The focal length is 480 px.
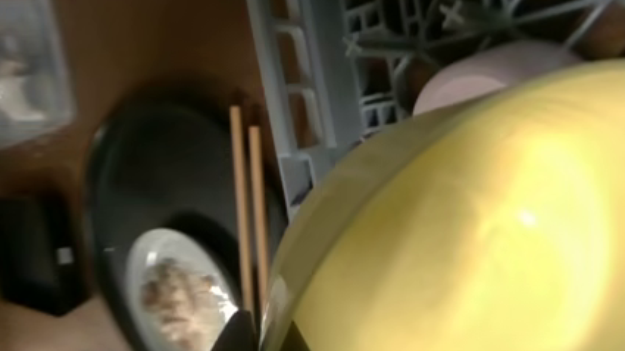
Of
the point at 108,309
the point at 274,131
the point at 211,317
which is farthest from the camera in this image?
the point at 108,309

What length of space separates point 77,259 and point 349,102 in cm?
52.9

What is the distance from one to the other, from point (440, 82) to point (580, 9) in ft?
0.363

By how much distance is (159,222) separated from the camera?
54.3cm

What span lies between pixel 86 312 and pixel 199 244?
331 millimetres

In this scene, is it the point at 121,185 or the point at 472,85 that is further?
the point at 121,185

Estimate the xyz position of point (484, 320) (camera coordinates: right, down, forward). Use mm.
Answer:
(50, 43, 148)

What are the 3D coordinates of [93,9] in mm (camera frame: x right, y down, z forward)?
(-264, -201, 543)

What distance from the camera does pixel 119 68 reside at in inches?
21.05

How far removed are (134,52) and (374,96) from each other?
1.004ft

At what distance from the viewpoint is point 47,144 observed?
674mm

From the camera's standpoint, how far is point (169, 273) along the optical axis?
1.743 ft

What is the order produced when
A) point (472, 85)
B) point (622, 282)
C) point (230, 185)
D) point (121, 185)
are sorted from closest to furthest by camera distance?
point (622, 282)
point (472, 85)
point (230, 185)
point (121, 185)

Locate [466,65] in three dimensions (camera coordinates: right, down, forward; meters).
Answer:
(0.067, -0.048, 0.215)

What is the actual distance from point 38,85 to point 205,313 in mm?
395

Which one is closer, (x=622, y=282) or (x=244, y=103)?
(x=622, y=282)

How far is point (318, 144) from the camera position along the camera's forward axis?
31.2 centimetres

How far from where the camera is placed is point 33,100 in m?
0.629

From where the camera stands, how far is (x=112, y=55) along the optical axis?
0.537m

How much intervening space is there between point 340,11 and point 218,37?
14.6cm

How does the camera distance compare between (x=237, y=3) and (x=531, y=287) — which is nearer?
(x=531, y=287)

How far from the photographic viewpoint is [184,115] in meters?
0.477

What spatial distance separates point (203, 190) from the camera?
486mm
